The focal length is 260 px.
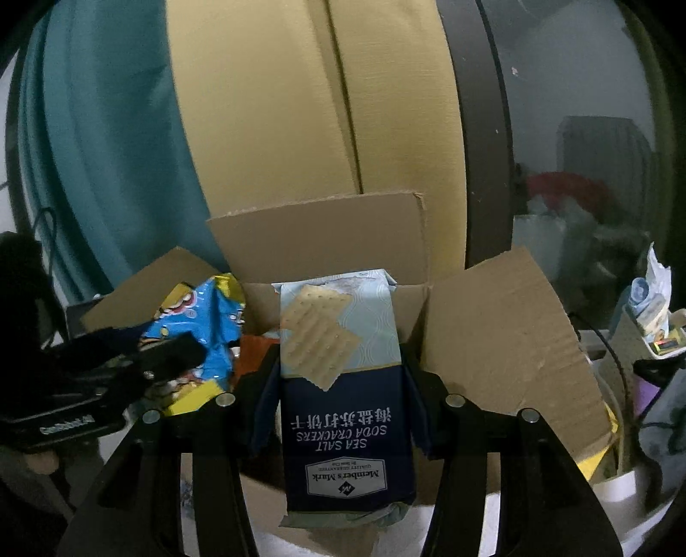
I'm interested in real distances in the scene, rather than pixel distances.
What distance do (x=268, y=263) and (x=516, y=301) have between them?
280 mm

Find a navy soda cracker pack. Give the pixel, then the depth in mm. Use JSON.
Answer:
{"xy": [343, 403], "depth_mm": 95}

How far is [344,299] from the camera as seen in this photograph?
0.122 m

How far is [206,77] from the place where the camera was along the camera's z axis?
19.1 cm

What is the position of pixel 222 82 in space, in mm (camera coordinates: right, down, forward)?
(-119, -200, 192)

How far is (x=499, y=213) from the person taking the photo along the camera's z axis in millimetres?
265

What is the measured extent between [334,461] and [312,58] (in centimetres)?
26.8

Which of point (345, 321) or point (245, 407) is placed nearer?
point (245, 407)

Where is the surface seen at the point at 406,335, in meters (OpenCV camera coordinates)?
(0.084, 0.071, 0.321)

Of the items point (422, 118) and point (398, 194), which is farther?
point (398, 194)

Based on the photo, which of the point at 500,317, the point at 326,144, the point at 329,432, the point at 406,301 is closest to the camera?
the point at 329,432

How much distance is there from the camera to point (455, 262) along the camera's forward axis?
0.251 meters

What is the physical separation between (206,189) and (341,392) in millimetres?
297

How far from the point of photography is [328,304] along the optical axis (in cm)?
12.1

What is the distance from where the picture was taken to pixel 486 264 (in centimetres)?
22.9

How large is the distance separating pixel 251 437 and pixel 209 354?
3.53 inches

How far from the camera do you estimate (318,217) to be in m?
0.263

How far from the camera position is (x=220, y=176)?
0.268 meters
